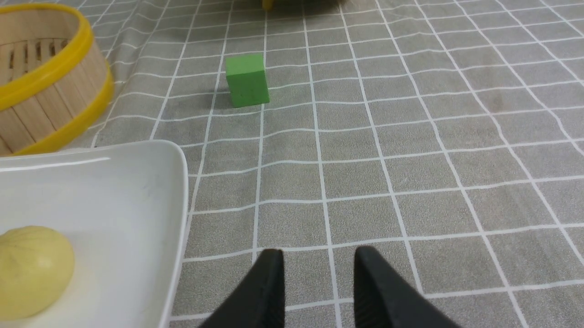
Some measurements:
[request] How should the basket near column 55, row 75 be displaced, using the camera's left/right, up/down and forward/back directions, so that it sits where the plate near column 104, row 194 is?
(A) 61 millimeters right, 98 millimeters up, 43 millimeters back
(B) 61 millimeters right, 98 millimeters down, 43 millimeters back
(C) 61 millimeters left, 98 millimeters up, 43 millimeters back
(D) 61 millimeters left, 98 millimeters down, 43 millimeters back
[reply] B
[request] Vertically in the frame, which direction is the cube near column 244, row 66 from the plate near column 104, row 194: down or up?
(A) down
(B) up
[reply] B
[request] width of the cube near column 244, row 66 more than 60 millimeters?
(A) Yes
(B) No
[reply] B
[request] left or right: which way does the plate near column 104, row 194 go to reach the cube near column 244, row 66?
(A) right
(B) left
[reply] A
